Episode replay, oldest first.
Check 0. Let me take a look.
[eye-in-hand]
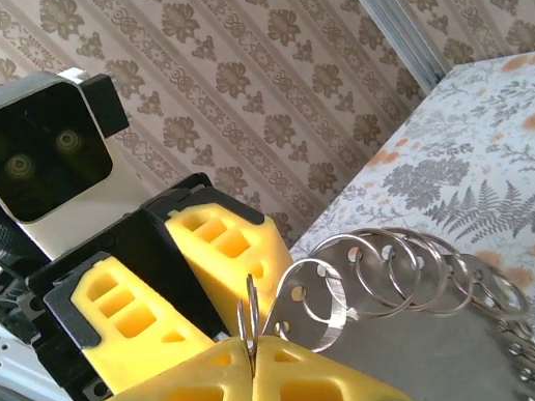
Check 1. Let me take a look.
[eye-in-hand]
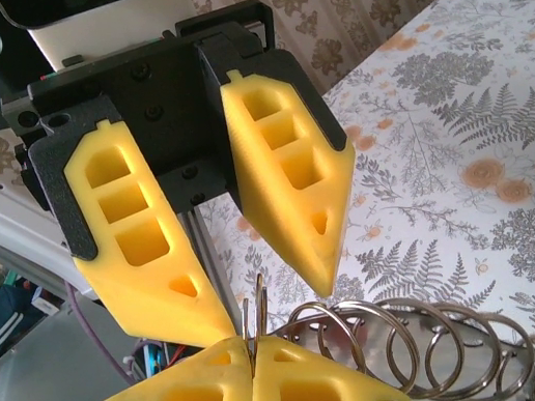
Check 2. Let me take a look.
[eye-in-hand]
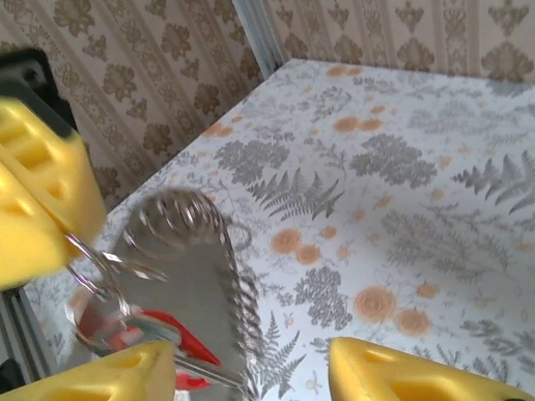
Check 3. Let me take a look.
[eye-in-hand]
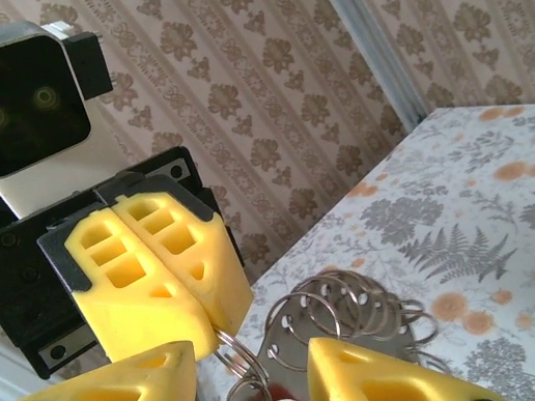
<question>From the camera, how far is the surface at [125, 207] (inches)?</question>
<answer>Roughly 5.7 inches.</answer>
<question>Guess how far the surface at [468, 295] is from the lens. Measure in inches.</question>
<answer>Depth: 18.7 inches.</answer>
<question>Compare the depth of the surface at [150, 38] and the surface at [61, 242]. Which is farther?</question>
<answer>The surface at [150, 38], it's more distant.</answer>
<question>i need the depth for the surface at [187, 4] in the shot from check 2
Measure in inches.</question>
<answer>Looks like 30.9 inches.</answer>
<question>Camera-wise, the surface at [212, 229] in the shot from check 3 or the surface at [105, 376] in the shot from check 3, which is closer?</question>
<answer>Closer: the surface at [105, 376] in the shot from check 3</answer>
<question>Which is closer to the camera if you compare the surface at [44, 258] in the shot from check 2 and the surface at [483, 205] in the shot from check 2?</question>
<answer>The surface at [44, 258] in the shot from check 2 is the nearer one.</answer>
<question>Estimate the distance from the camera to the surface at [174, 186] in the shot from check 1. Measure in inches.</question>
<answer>It's about 6.1 inches away.</answer>
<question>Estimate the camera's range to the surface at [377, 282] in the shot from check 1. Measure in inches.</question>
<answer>Depth: 17.2 inches.</answer>
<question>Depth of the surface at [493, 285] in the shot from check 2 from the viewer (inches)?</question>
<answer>Roughly 15.6 inches.</answer>
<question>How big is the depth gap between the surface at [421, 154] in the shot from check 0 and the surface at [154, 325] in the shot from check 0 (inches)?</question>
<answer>The surface at [421, 154] in the shot from check 0 is farther by 22.8 inches.</answer>
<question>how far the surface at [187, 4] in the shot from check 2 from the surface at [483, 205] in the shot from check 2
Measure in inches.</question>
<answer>About 25.3 inches, straight-line.</answer>
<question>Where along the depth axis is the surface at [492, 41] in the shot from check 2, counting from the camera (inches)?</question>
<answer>That's 22.6 inches.</answer>
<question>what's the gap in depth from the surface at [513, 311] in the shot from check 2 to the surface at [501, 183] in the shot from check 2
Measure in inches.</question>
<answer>Depth difference is 3.9 inches.</answer>
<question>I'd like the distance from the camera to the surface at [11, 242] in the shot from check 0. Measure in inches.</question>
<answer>It's roughly 8.0 inches from the lens.</answer>
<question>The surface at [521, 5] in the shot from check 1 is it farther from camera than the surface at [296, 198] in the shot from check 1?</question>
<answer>yes</answer>
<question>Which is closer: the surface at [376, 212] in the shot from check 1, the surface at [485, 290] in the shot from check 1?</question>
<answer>The surface at [485, 290] in the shot from check 1 sits closer.</answer>
